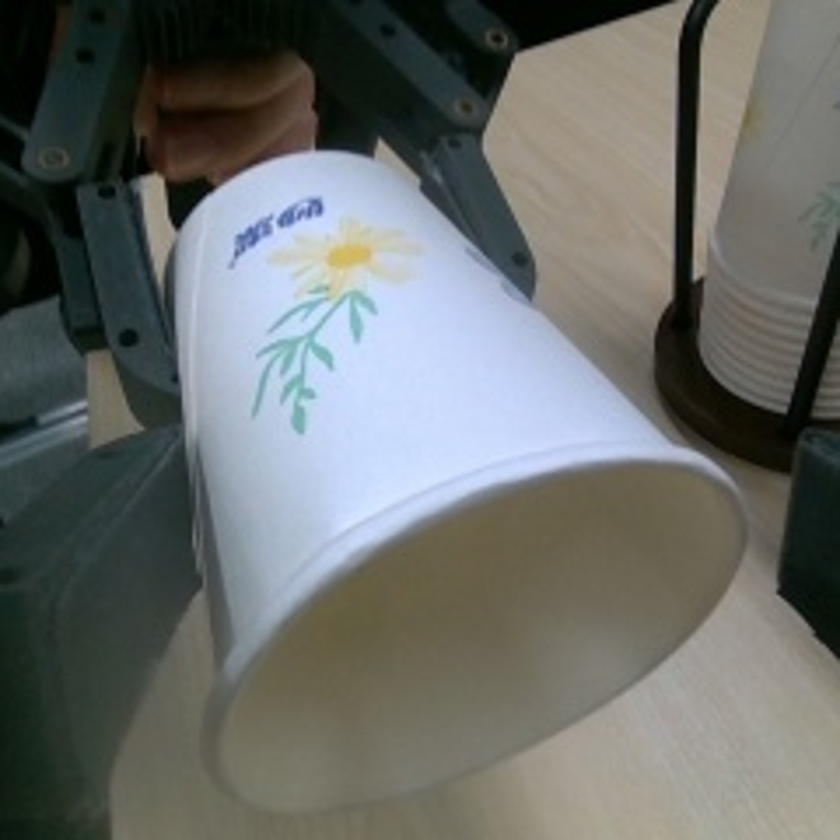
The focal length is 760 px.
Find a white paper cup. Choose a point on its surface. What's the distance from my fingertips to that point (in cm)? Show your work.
Where the fingertips would meet: at (478, 463), depth ≈ 11.2 cm
White paper cup: at (362, 393), depth ≈ 7.5 cm
Ahead = object depth - fingertip depth = 7.5 - 11.2 = -3.7 cm
Right of the fingertips ≈ -1.4 cm
Down from the fingertips ≈ -0.9 cm
Total distance = sqrt(ahead^2 + right^2 + down^2) = sqrt((-3.7)^2 + (-1.4)^2 + (-0.9)^2) = 4.1 cm
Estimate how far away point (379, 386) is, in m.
0.07
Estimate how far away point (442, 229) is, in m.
0.11
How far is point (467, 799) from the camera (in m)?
0.20
